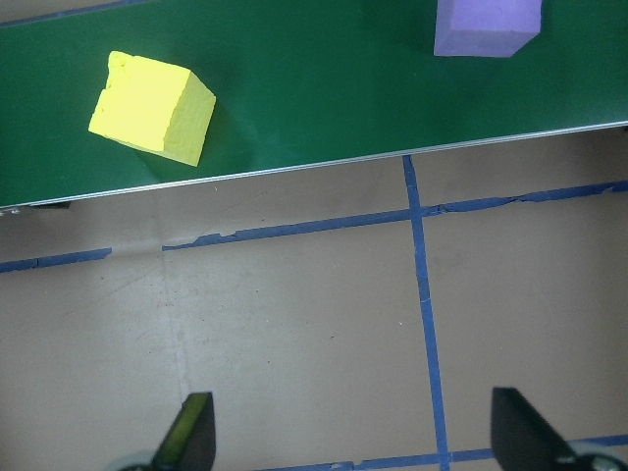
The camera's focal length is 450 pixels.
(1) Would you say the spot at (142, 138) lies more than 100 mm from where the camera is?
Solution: yep
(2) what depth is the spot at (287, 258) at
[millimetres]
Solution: That's 445 mm.
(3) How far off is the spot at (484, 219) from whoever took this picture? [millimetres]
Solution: 433 mm, roughly.
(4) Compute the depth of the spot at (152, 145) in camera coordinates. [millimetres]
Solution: The spot at (152, 145) sits about 303 mm away.
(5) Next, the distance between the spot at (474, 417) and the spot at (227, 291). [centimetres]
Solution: They're about 27.0 cm apart.
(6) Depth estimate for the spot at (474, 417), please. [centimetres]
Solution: Approximately 43.9 cm.
